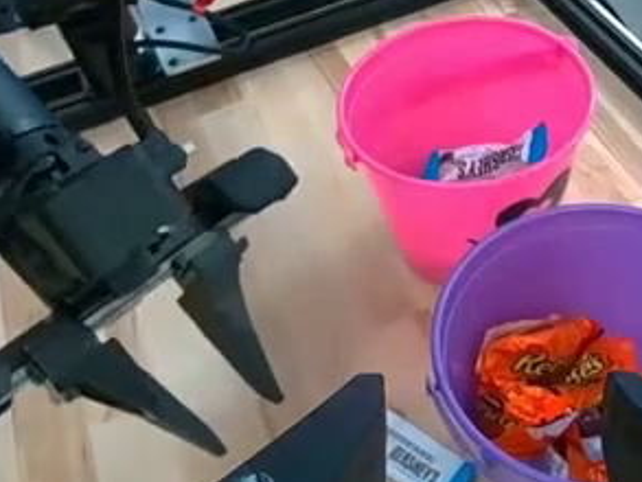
please estimate depth for point <469, 336>
Answer:
The scene depth at point <469, 336> is 345 millimeters.
please estimate depth for point <58, 40>
Answer:
The scene depth at point <58, 40> is 730 millimeters.
please estimate depth for point <1, 404>
Answer:
The scene depth at point <1, 404> is 290 millimeters.
please estimate depth for point <294, 452>
Answer:
The scene depth at point <294, 452> is 77 millimeters.
please estimate depth for point <393, 58>
Answer:
The scene depth at point <393, 58> is 449 millimeters.
